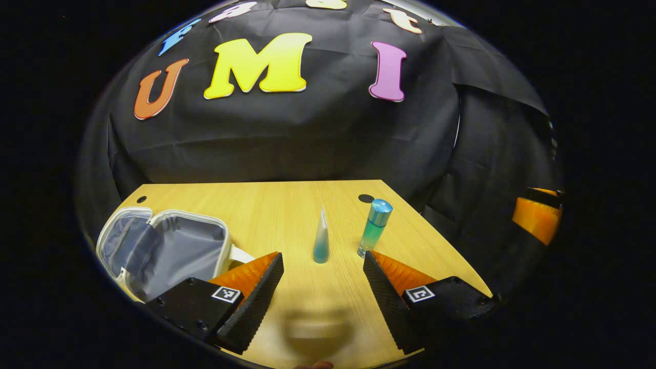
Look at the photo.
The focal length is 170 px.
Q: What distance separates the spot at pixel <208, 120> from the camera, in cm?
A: roughly 37.6 cm
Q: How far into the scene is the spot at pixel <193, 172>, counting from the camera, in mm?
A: roughly 442 mm
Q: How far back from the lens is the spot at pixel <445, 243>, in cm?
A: roughly 30.4 cm
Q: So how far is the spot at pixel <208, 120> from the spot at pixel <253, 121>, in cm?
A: roughly 16.3 cm
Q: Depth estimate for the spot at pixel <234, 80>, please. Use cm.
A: roughly 34.0 cm
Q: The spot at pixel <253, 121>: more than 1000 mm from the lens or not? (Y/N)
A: N
